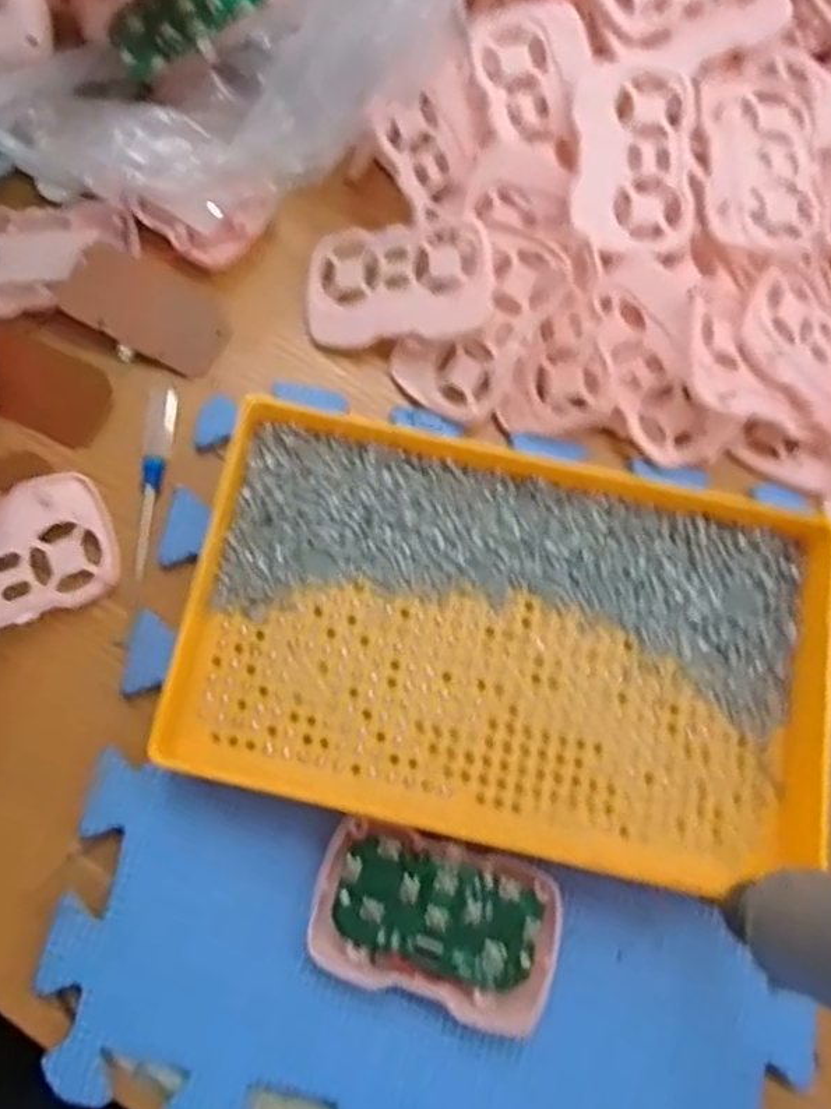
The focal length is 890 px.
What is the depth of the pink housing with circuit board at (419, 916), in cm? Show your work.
Opposite edges: (313, 897), (557, 962)
True size parallel to the image plane ≈ 9.3 cm
Size in the image = √((557 − 313)² + (962 − 897)²) = 253 px
Distance = focal length × true size / size in the image = 890 × 9.3 / 253 = 32.7 cm
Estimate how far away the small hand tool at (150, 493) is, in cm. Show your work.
Opposite edges: (167, 387), (135, 578)
True size parallel to the image plane ≈ 8.6 cm
Size in the image = √((167 − 135)² + (578 − 387)²) = 194 px
Distance = focal length × true size / size in the image = 890 × 8.6 / 194 = 39.5 cm
